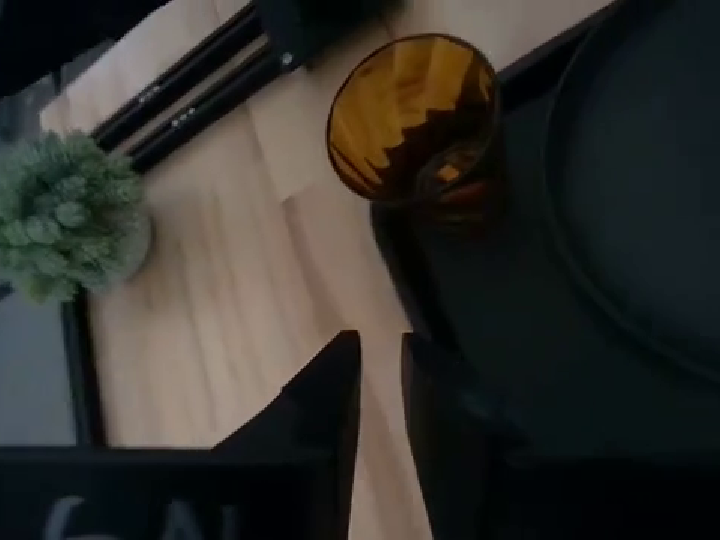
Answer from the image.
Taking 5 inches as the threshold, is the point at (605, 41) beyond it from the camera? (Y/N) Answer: Y
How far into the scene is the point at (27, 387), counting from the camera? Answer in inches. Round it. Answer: around 73 inches
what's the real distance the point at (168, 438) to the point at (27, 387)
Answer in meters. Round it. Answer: around 1.87 meters
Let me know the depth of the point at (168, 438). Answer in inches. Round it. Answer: around 16 inches
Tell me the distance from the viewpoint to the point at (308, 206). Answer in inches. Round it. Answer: around 15 inches
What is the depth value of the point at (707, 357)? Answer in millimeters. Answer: around 251 millimeters
